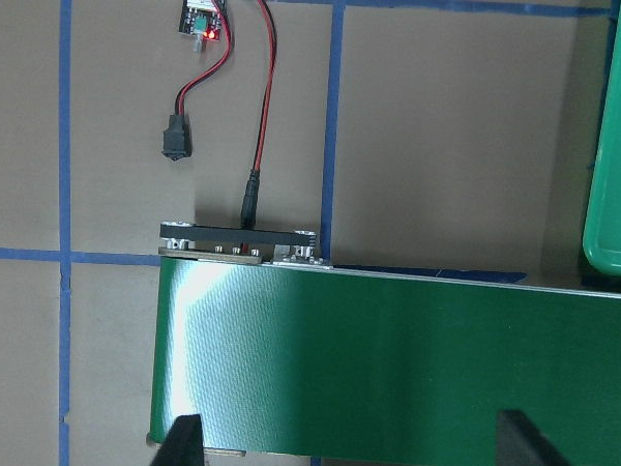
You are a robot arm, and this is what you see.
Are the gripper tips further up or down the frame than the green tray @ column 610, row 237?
down
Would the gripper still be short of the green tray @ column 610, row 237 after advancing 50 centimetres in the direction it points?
no
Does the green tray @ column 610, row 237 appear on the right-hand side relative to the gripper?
yes
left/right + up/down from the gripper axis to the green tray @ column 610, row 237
right 25.9 centimetres, up 3.8 centimetres
